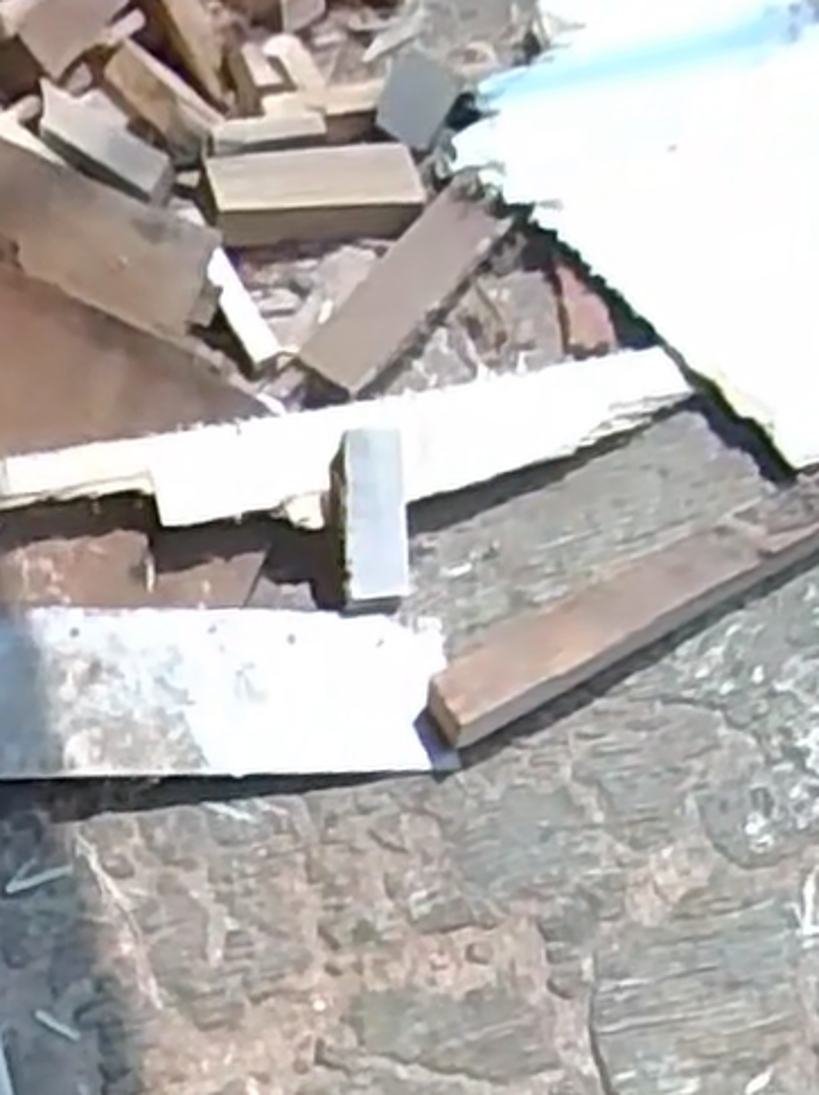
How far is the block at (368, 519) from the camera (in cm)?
76.1
